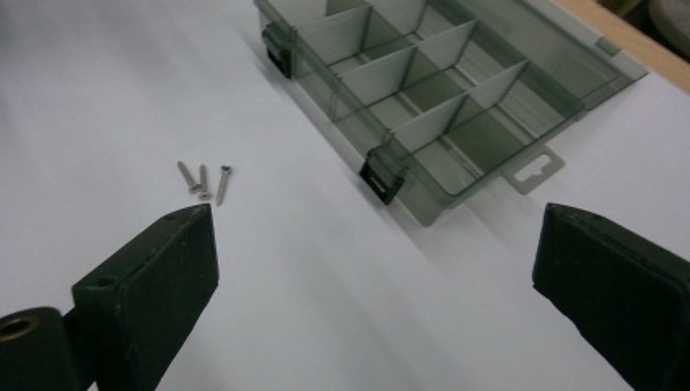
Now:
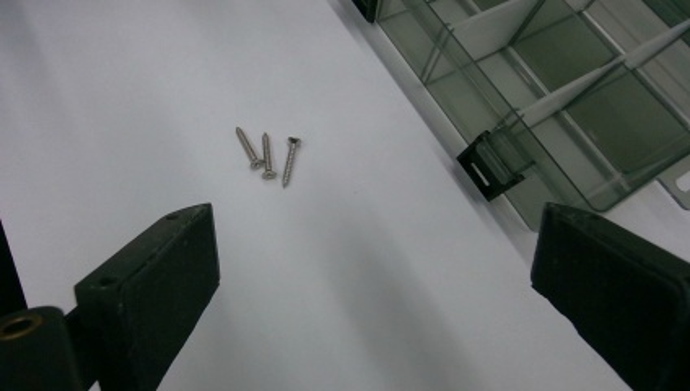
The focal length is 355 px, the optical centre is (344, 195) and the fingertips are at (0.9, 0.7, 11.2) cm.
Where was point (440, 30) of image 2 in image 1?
[332, 78]
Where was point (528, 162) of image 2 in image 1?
[402, 167]
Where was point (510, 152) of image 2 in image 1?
[389, 161]
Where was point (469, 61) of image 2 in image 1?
[354, 98]
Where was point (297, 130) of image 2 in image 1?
[229, 161]
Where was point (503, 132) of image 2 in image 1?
[383, 148]
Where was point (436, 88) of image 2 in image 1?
[343, 125]
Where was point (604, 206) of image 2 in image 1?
[456, 192]
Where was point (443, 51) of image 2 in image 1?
[338, 94]
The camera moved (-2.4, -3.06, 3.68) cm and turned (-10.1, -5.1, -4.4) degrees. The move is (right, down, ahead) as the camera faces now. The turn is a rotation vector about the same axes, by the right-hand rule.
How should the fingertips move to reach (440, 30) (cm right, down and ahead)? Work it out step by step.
Match in image 1: (332, 78)
Lens distortion: small
Without the rotation = (332, 78) rotated by (10.1, 5.1, 4.4) degrees = (376, 4)
Shift in x = 376 − 440 = -64 px
Pixels from centre = 376 − 344 = 32 px
Depth = (focal length × move right − pixels from centre × move ahead) ÷ shift = (355 × (-2.4) − 32 × 3.68) ÷ (-64) = (-852 − 117.76) ÷ (-64) = -969.76 ÷ (-64) = 15.2 cm
Right of the camera = (x − centre x) × depth ÷ focal length = (440 − 344) × 15.2 ÷ 355 = 4.1 cm
Down from the camera = (y − centre y) × depth ÷ focal length = (30 − 195) × 15.2 ÷ 355 = -7.1 cm
Offset = (right, down, depth) − fingertips = (4.1, -7.1, 15.2) − (0.9, 0.7, 11.2) = (3.2, -7.8, 4.0) cm
Between the fingers? no
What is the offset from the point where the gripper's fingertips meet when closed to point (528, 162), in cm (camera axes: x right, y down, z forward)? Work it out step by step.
Match in image 1: (402, 167)
Lens distortion: small
Without the rotation = (402, 167) rotated by (10.1, 5.1, 4.4) degrees = (442, 107)
Shift in x = 442 − 528 = -86 px
Pixels from centre = 442 − 344 = 98 px
Depth = (focal length × move right − pixels from centre × move ahead) ÷ shift = (355 × (-2.4) − 98 × 3.68) ÷ (-86) = (-852 − 360.64) ÷ (-86) = -1212.64 ÷ (-86) = 14.1 cm
Right of the camera = (x − centre x) × depth ÷ focal length = (528 − 344) × 14.1 ÷ 355 = 7.3 cm
Down from the camera = (y − centre y) × depth ÷ focal length = (162 − 195) × 14.1 ÷ 355 = -1.3 cm
Offset = (right, down, depth) − fingertips = (7.3, -1.3, 14.1) − (0.9, 0.7, 11.2) = (6.4, -2.0, 2.9) cm
Between the fingers? no
